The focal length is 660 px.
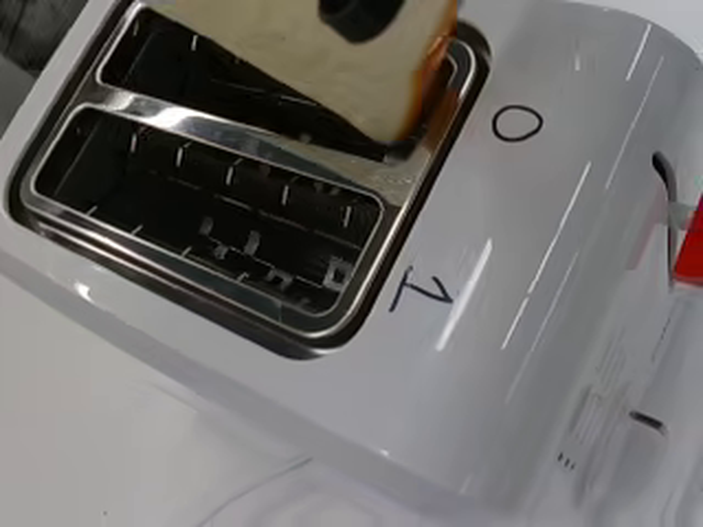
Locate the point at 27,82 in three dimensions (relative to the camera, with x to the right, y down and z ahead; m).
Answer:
(-0.686, -0.381, 1.411)

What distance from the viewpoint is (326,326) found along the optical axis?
0.18 metres

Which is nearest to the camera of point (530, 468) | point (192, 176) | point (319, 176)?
point (530, 468)

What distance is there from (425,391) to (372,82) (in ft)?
0.27

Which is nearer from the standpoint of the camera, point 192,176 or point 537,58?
point 537,58

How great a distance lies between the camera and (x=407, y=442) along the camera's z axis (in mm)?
158

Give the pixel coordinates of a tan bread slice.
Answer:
[315, 53]

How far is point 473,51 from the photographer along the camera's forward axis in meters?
0.19

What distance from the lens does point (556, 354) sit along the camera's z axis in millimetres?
163

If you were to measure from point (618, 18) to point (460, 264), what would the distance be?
7.9 centimetres

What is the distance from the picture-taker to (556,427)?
169 mm

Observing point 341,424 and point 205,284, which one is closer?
point 341,424

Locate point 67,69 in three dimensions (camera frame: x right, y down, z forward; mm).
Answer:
(-112, -76, 262)

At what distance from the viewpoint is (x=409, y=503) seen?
0.16 metres

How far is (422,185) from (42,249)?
0.449ft

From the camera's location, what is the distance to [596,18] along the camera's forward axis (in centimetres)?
18.1

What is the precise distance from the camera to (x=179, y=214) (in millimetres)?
296

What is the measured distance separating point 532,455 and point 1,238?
0.641ft
